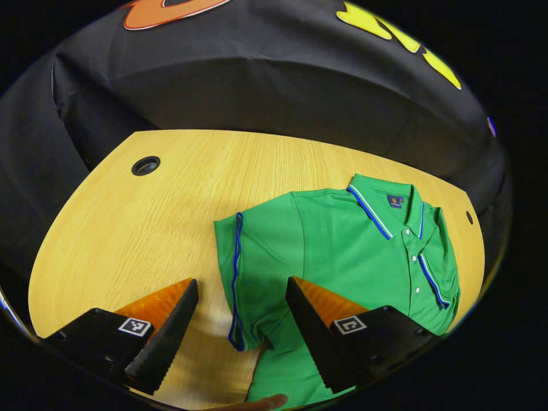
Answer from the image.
[INFO] the worktop located at [138, 228] to the spot at pixel [125, 268] straight line: 5.7cm
[INFO] the spot at pixel [185, 281] ↔ the spot at pixel [350, 121] distance: 36.4cm
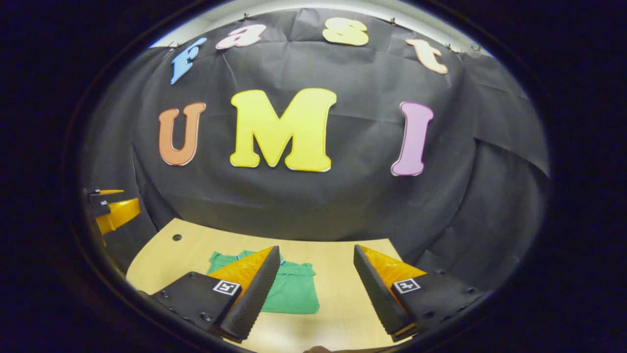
[INFO] the spot at pixel [344, 235] to the shirt located at [289, 289] straight line: 35.0cm
[INFO] the spot at pixel [211, 107] ↔ the spot at pixel [400, 121] distance: 69.4cm
